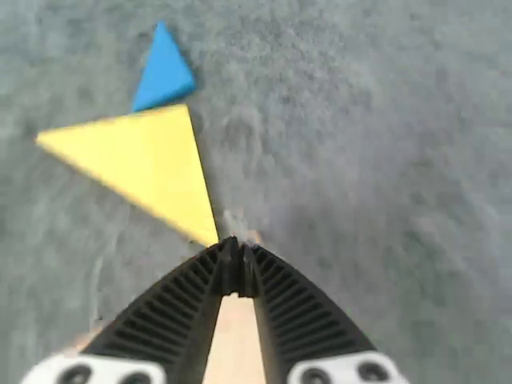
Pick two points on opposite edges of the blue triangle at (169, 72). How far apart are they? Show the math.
Actual size ≈ 2.6 cm
Endpoints: (145, 65), (195, 80)
Size in pixels = √((195 − 145)² + (80 − 65)²) = 52 px
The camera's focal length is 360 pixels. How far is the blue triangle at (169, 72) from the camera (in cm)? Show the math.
Distance = focal length × actual size / size in pixels = 360 × 2.6 / 52 = 18.0 cm
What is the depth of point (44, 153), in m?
0.181
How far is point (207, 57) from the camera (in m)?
0.197
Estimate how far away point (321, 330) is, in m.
0.089
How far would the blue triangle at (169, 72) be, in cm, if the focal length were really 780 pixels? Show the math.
Distance = focal length × actual size / size in pixels = 780 × 2.6 / 52 = 39.0 cm
